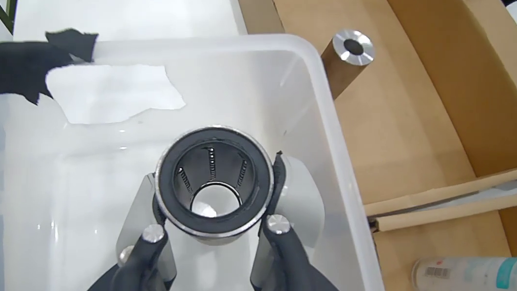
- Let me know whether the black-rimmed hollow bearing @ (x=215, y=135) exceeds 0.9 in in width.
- Yes
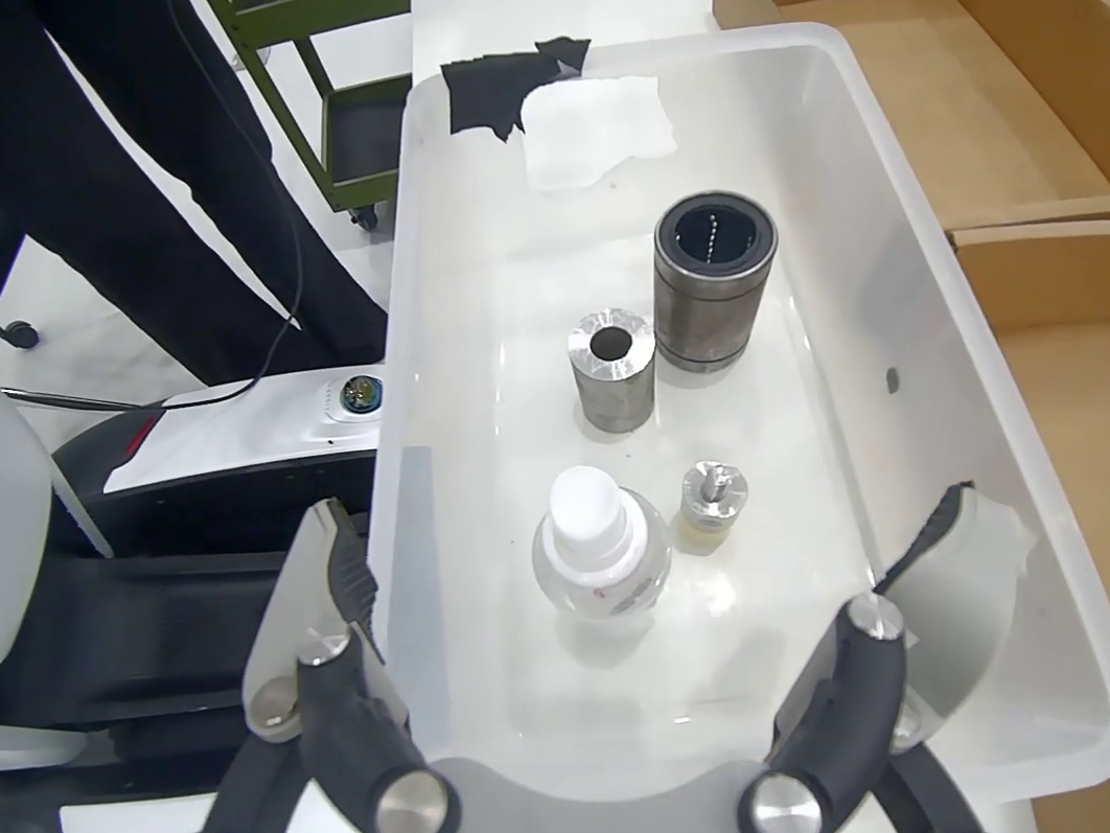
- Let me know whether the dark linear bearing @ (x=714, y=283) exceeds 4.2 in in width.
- No
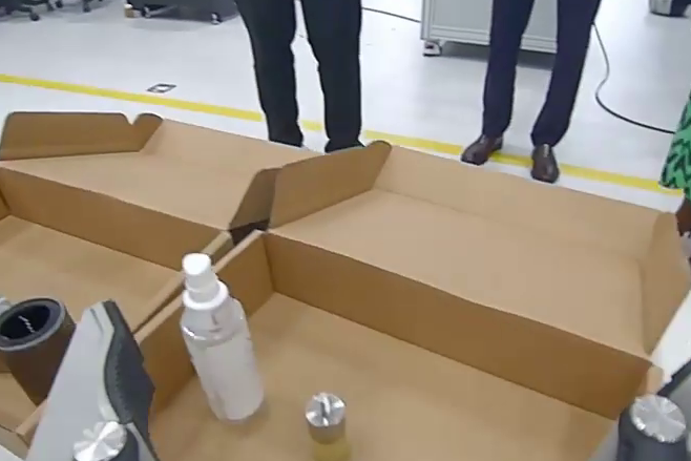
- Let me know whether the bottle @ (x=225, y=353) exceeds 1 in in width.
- Yes
